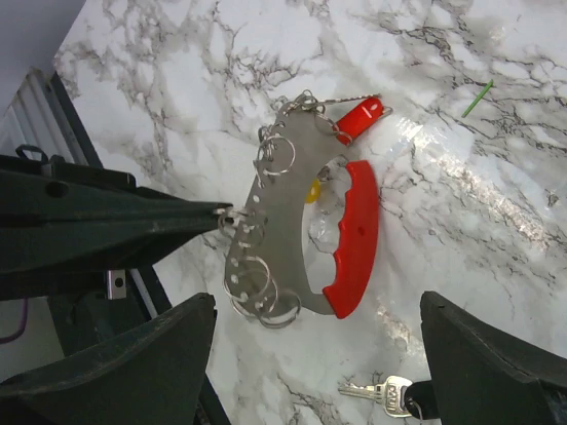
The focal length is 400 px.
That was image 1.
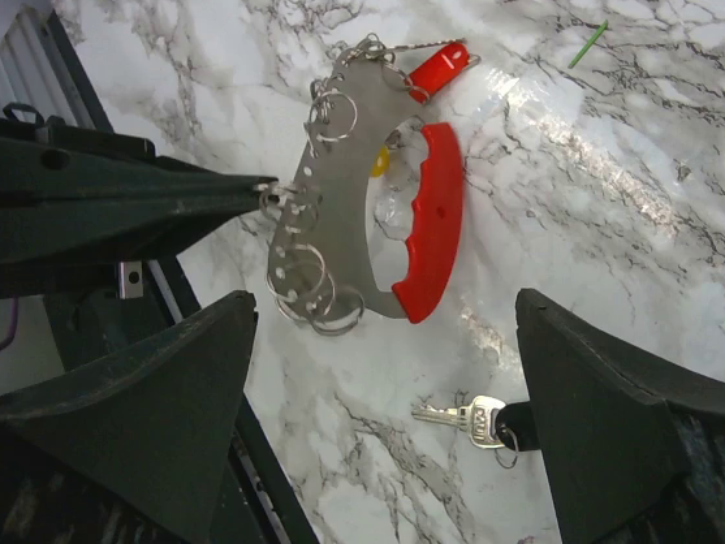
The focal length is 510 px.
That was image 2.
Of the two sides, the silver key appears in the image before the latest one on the right.
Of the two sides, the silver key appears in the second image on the right.
